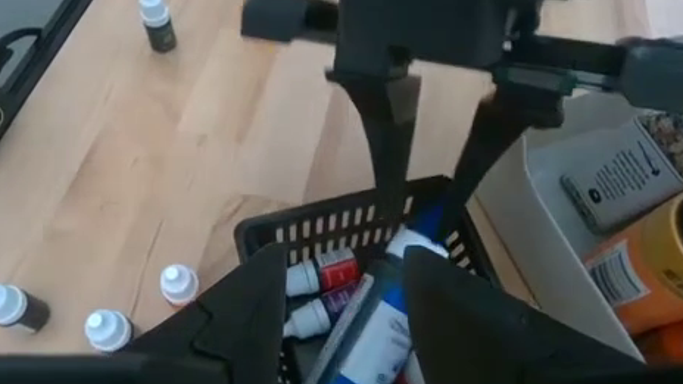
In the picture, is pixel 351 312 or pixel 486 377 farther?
pixel 351 312

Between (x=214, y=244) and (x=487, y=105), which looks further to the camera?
(x=214, y=244)

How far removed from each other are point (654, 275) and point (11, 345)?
1.008 ft

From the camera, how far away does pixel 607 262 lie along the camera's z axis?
0.792 feet

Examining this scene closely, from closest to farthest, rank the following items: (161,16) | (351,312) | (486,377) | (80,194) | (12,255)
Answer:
(486,377)
(351,312)
(12,255)
(80,194)
(161,16)

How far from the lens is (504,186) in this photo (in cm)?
26.8

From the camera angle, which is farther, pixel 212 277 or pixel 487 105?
pixel 212 277

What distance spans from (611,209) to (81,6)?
15.06 inches

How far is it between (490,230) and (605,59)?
5.55 inches

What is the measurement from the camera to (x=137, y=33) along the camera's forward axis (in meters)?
0.334

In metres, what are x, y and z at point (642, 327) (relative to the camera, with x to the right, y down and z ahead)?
(0.147, 0.066, 0.244)

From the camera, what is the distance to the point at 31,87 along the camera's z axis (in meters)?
0.303

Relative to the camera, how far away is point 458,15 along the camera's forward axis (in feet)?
0.425

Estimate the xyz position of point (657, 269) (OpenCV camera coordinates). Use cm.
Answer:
(13.4, 3.3, 21.2)

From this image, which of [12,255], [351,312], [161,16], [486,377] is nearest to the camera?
[486,377]

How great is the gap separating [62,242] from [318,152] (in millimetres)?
160

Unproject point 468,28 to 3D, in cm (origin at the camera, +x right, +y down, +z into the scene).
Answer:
(3.4, -4.4, 13.0)

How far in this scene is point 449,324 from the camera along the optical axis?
0.081m

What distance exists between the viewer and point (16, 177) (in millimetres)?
274

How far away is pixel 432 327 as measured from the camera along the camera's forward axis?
0.088 meters

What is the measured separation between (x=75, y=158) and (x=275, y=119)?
12.8 cm

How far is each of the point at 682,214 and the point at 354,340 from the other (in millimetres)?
145

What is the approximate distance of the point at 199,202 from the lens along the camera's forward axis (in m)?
0.281
